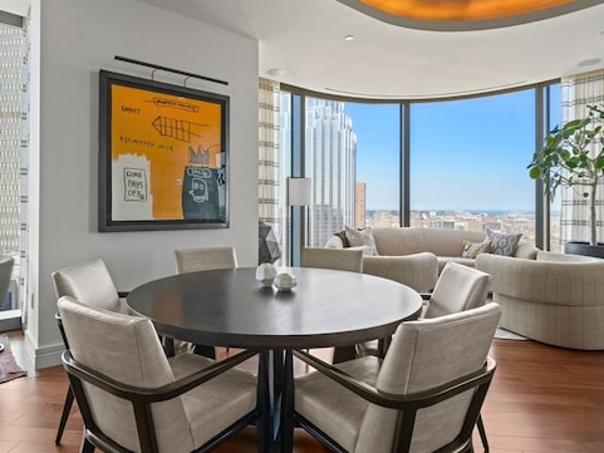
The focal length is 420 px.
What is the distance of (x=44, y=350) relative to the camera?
2.87 m

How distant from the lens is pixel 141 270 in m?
3.35

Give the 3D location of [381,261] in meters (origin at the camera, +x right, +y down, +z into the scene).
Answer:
(0.74, 0.33, 4.08)

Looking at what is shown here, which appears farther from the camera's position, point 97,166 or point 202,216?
point 202,216

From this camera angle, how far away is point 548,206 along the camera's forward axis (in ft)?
19.7

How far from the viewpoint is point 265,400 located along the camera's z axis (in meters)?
1.63

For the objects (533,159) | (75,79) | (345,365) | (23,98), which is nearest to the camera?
(345,365)

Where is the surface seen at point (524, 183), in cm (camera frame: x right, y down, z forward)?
(313, -60, 622)

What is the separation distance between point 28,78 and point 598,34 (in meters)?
5.18

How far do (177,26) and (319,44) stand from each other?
1425 millimetres

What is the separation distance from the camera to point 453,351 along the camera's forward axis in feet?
4.06

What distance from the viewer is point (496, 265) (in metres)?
3.95

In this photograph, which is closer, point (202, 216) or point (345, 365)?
point (345, 365)

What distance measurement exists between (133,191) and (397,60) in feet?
10.6

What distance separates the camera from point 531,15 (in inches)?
151

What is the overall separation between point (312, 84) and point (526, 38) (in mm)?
2494

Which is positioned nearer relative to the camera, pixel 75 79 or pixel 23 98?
pixel 75 79

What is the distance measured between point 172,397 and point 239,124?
317 centimetres

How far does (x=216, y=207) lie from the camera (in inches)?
149

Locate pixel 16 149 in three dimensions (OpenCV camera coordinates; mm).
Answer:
(-2615, -702, 3741)

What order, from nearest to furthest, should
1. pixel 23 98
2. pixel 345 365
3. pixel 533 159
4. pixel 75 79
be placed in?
pixel 345 365, pixel 75 79, pixel 23 98, pixel 533 159

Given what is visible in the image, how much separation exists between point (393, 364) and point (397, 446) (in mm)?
249

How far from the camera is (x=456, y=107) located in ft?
21.8
